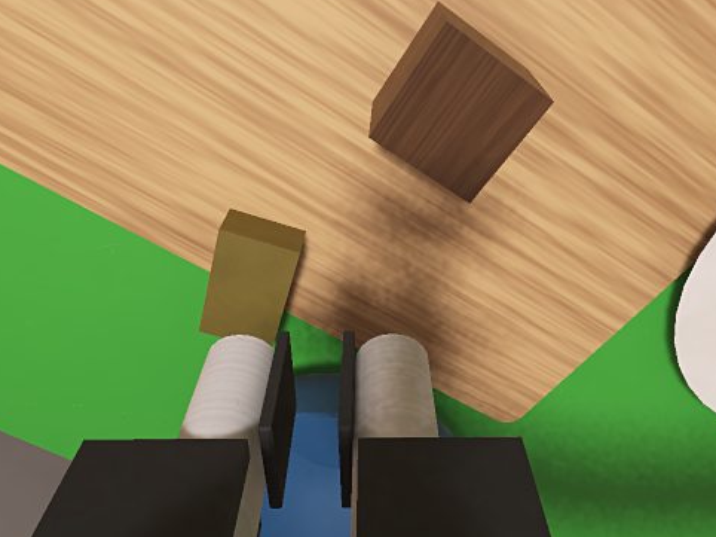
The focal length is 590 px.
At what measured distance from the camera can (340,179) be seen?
1.037ft

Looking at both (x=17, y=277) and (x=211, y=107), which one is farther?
(x=17, y=277)

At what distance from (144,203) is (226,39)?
102 mm

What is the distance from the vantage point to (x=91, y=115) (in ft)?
1.00

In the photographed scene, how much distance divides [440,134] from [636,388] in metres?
0.24

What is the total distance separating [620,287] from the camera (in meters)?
0.34

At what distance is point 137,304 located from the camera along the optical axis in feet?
1.21

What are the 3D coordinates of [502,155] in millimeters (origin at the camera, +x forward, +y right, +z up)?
(249, 61, 47)

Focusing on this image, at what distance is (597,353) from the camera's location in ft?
1.21

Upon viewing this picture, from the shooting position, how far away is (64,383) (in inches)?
15.96

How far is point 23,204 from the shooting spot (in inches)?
13.20

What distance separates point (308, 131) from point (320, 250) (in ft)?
0.23

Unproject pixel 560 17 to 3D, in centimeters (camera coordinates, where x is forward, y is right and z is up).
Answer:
(27.0, 9.2, 11.3)

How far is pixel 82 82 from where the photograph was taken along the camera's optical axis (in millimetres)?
297

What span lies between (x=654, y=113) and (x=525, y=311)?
0.13m
